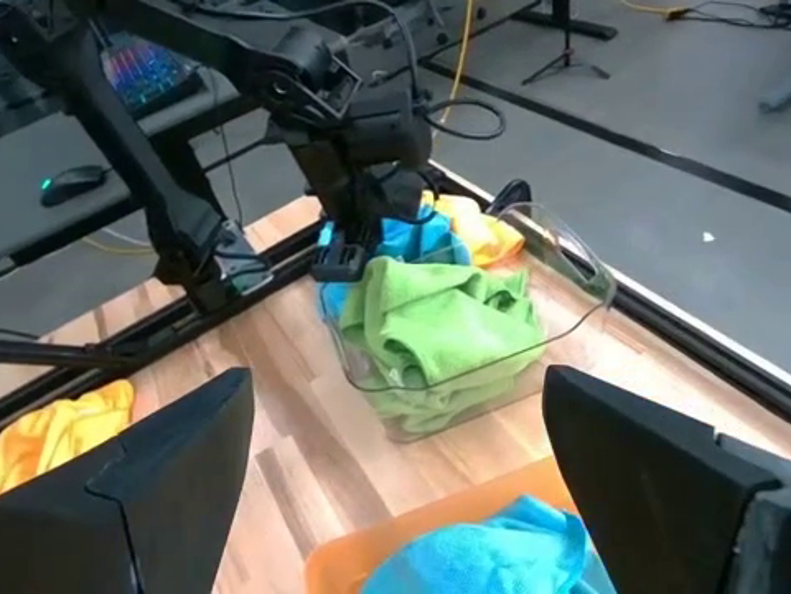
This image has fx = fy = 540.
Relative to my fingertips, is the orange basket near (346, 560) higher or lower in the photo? Lower.
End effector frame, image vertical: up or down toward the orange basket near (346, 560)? Down.
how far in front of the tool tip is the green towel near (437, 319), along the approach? ~13.6 inches.
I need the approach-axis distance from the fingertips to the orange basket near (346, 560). ~9.7 inches.
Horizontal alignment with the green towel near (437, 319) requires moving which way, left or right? Right.
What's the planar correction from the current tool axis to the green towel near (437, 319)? 2.5 inches right, then 5.1 inches down.
